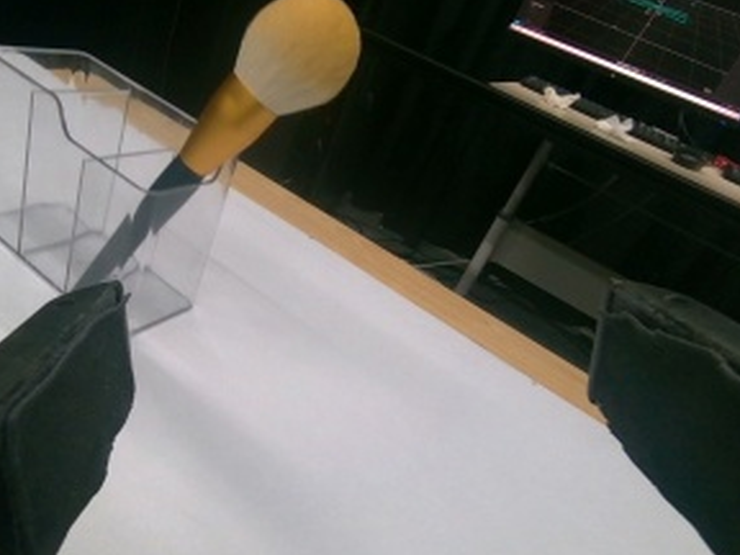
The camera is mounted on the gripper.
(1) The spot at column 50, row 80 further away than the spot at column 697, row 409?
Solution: Yep
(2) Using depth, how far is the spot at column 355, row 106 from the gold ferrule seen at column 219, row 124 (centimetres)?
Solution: 140.6 cm
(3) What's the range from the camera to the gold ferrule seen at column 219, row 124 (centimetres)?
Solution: 24.6 cm
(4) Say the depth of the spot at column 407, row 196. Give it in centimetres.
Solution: 222.8 cm
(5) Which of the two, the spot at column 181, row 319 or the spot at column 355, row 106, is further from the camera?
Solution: The spot at column 355, row 106
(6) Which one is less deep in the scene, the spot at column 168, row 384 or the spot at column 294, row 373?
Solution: The spot at column 168, row 384
